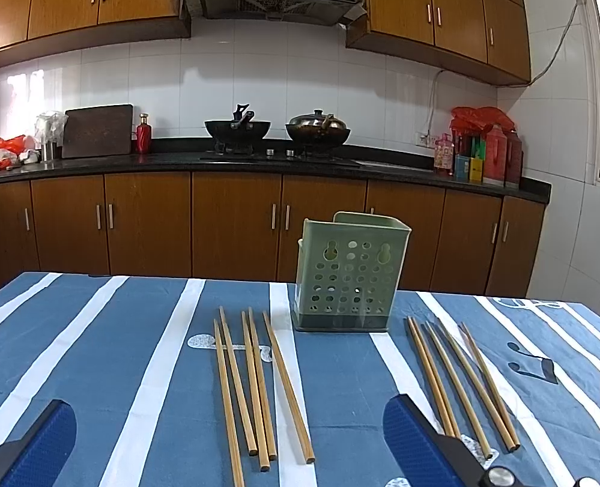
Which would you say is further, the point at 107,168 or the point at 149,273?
the point at 149,273

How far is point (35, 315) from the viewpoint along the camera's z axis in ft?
1.343

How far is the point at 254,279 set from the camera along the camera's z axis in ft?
5.484

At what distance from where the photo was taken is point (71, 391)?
0.285 meters

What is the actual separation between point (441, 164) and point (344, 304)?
6.571 feet

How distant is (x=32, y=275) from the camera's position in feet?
1.759

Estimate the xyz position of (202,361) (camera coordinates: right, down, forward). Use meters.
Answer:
(-0.104, 0.127, 0.376)

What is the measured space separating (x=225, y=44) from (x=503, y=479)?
2220mm

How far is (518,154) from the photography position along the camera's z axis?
1.969 meters

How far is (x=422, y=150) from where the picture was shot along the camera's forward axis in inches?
88.06

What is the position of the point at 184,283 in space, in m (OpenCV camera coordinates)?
(-0.187, 0.063, 0.576)

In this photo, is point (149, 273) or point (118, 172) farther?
point (149, 273)

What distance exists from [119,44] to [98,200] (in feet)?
3.460

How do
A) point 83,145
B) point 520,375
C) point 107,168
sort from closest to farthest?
point 520,375
point 107,168
point 83,145

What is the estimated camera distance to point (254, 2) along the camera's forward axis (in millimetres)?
1601

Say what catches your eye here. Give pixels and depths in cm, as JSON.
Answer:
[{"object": "dark kitchen counter", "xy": [171, 163], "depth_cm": 146.7}, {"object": "green perforated utensil holder", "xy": [349, 274], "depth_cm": 45.6}]

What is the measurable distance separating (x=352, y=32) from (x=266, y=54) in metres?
0.509

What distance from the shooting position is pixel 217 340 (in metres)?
0.415
